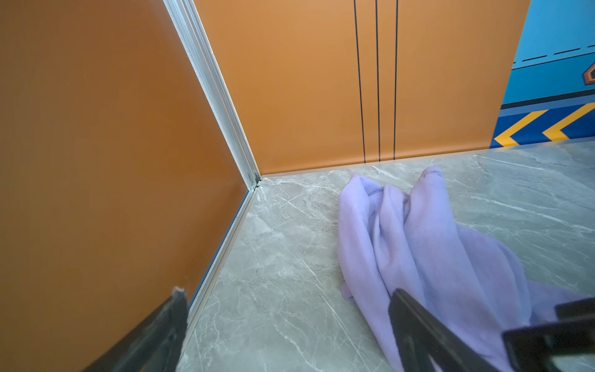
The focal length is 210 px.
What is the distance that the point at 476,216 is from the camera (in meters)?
0.35

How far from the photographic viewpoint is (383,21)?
1.311 feet

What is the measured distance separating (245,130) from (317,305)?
45.5 cm

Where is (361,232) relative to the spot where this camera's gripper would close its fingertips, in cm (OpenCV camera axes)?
(9.7, 1.2, 19.0)

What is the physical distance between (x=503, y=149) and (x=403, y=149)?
19.4 centimetres

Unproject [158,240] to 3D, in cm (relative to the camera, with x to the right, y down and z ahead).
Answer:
(-23.2, 9.4, 36.4)

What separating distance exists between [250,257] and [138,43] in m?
0.41

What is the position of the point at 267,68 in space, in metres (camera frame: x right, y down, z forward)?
(-0.054, -0.250, 0.488)

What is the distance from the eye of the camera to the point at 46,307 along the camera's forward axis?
0.23 m

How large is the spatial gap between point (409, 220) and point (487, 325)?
0.397ft

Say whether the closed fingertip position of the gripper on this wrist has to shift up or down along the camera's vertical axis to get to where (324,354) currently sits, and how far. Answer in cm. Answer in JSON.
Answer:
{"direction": "down", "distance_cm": 15.1}

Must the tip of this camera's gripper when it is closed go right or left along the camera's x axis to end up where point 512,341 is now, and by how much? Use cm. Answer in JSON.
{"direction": "right", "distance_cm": 10.3}

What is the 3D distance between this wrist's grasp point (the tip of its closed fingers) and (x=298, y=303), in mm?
255

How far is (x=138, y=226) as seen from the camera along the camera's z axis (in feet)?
1.10

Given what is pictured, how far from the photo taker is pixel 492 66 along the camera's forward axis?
1.331 ft

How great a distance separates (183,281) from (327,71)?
0.51m

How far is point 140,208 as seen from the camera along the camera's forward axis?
34.0 cm

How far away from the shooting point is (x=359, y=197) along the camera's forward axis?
12.55 inches

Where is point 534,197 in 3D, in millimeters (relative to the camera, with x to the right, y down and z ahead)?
(403, 22, 345)

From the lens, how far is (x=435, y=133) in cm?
49.8

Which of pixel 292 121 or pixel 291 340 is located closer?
pixel 291 340

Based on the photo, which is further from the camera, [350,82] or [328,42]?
[350,82]

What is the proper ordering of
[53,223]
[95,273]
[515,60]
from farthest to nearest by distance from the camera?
[515,60] → [95,273] → [53,223]

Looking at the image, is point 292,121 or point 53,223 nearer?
point 53,223

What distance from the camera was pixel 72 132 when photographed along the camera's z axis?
0.870 feet

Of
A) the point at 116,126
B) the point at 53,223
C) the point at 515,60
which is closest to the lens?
the point at 53,223

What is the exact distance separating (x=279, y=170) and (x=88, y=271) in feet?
1.54
